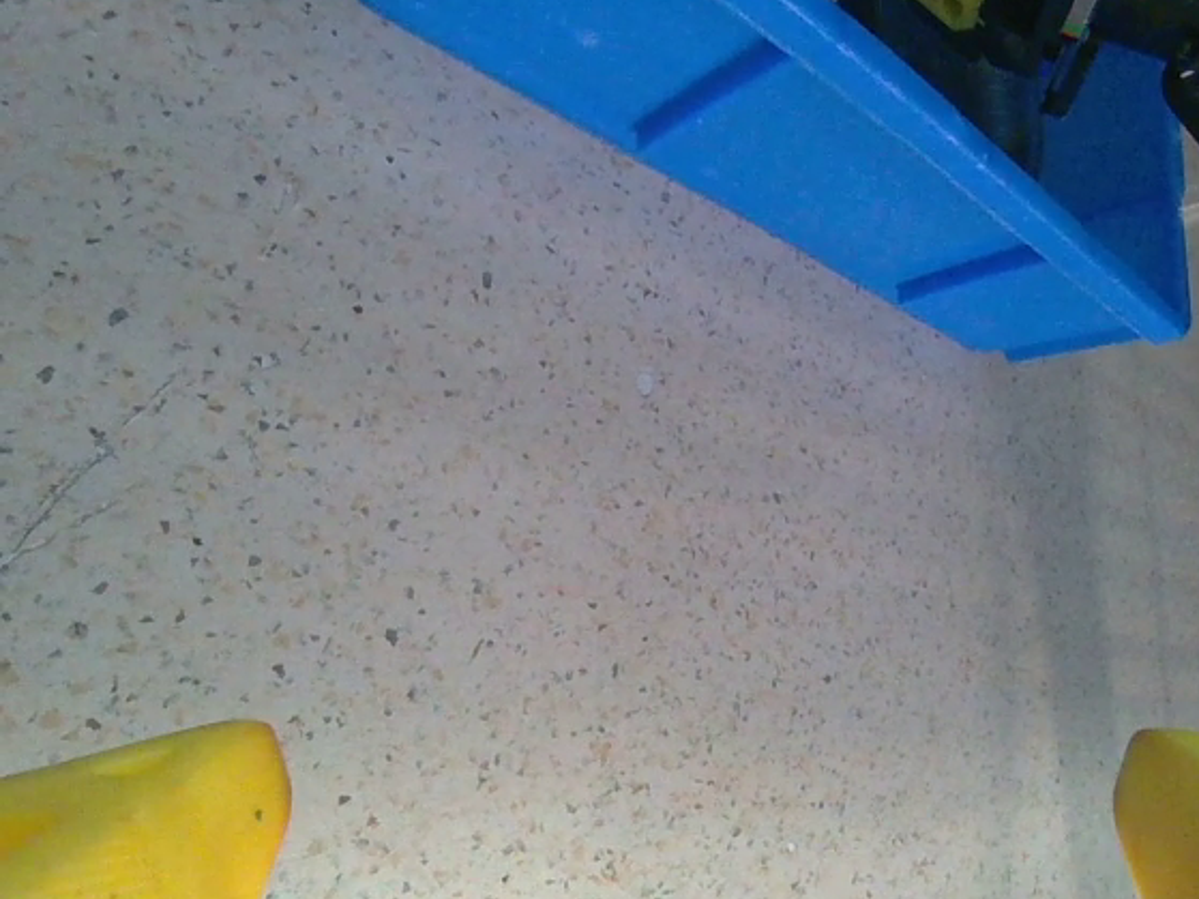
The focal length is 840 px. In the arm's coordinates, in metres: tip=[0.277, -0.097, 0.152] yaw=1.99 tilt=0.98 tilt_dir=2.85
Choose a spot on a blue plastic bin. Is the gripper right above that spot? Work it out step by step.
Blue plastic bin: pixel (713, 63)
Where the gripper would land: (283, 699)
Error right in the image: about 0.076 m
Error up in the image: about 0.174 m
Image right, in the arm's axes = (cos(yaw), sin(yaw)) = (cos(1.99), sin(1.99)) = (-0.407, 0.913)
Image up, in the arm's axes = (-sin(yaw), cos(yaw)) = (-0.913, -0.407)
Move = error right * image right + error up * image up = 0.076 * (-0.407, 0.913) + 0.174 * (-0.913, -0.407) = (-0.190, -0.001) m
New position = tip + move = (0.277, -0.097) + (-0.190, -0.001) = (0.087, -0.098) m
Distance to move = sqrt((-0.190)^2 + (-0.001)^2) = 0.190 m
Lined up (within 0.02 m)? 0.190 >= 0.02, so no
